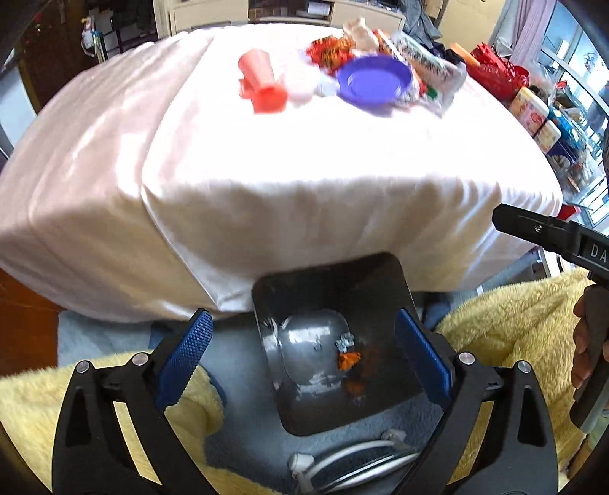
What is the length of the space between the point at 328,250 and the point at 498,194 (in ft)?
0.64

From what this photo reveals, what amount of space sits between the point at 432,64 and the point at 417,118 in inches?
3.26

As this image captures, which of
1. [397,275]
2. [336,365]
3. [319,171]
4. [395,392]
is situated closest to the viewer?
[319,171]

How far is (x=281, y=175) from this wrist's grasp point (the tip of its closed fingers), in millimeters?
79

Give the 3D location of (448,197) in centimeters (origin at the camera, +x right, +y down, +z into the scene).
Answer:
(12.3, -4.1, 17.0)

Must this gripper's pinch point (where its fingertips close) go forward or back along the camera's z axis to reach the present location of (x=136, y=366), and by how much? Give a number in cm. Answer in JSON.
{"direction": "back", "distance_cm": 7.4}

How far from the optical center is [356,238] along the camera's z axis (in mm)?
215

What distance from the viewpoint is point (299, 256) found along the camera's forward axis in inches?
9.28

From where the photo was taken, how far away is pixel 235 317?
1.466ft

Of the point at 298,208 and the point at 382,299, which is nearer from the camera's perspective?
the point at 298,208

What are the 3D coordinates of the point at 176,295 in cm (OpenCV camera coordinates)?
(-15.4, 6.0, 24.7)

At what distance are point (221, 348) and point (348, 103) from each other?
46.2 cm

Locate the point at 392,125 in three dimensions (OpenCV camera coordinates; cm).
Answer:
(7.8, -10.6, 17.9)

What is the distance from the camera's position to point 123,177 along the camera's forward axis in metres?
0.12

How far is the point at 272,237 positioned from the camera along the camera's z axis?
0.19m

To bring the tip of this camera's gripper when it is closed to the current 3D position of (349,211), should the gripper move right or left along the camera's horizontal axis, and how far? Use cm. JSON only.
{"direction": "right", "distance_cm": 3.3}

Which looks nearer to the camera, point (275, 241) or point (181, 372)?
point (181, 372)

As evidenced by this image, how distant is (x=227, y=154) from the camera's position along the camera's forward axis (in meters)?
0.14

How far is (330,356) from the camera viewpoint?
16.83 inches

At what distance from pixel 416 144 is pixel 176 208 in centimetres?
19.3

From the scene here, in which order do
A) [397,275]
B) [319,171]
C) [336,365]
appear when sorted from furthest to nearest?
[336,365] > [397,275] > [319,171]

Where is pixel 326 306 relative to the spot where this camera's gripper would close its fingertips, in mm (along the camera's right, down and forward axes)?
(42, 89, 332)

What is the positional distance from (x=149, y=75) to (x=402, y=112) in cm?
32.4

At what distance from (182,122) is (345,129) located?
0.13 metres

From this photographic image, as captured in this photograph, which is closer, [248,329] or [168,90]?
[168,90]

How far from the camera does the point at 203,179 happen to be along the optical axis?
0.425 feet

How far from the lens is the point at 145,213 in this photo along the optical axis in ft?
0.43
